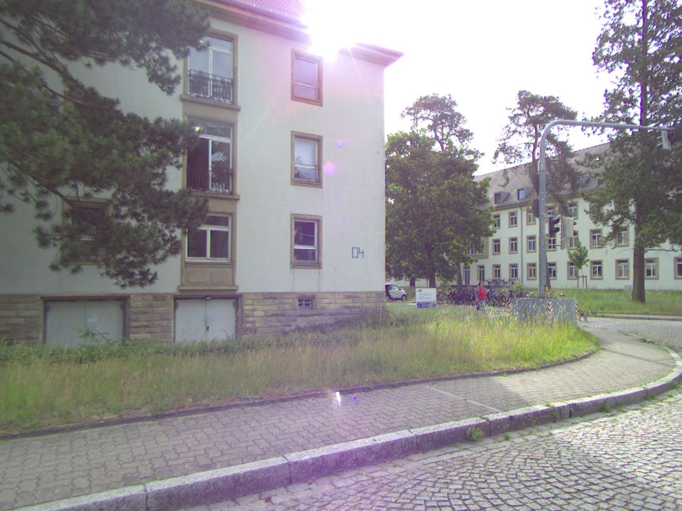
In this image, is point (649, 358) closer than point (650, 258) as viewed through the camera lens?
Yes

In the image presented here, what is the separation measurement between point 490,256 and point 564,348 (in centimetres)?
6171

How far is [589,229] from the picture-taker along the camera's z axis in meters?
55.8

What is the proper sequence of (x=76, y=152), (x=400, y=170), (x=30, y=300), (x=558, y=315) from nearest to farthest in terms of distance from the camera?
(x=76, y=152), (x=558, y=315), (x=30, y=300), (x=400, y=170)

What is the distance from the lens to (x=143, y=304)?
678 inches

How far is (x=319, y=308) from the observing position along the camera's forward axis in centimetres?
2082

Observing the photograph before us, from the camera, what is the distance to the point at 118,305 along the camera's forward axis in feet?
56.4

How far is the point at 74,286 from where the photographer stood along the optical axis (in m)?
16.2

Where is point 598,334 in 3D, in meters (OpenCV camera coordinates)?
(7.19, 2.12, 13.15)

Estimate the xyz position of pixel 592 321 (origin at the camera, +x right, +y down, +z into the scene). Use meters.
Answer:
(9.77, 2.48, 18.31)

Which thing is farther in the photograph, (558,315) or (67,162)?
(558,315)

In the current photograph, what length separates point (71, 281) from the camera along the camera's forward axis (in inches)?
636

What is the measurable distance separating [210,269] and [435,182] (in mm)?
21445

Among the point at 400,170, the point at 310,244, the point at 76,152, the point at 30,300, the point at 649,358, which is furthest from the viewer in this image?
the point at 400,170

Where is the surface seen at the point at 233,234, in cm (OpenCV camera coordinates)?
(-430, -79, 1898)

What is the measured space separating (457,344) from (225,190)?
1311 cm

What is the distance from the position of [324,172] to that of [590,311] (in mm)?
14426

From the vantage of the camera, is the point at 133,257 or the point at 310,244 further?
the point at 310,244

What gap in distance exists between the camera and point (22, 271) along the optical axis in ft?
50.8

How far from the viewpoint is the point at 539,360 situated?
8.24 metres

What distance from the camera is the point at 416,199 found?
34131 mm

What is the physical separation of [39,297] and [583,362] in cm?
1612

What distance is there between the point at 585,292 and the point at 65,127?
31968 millimetres
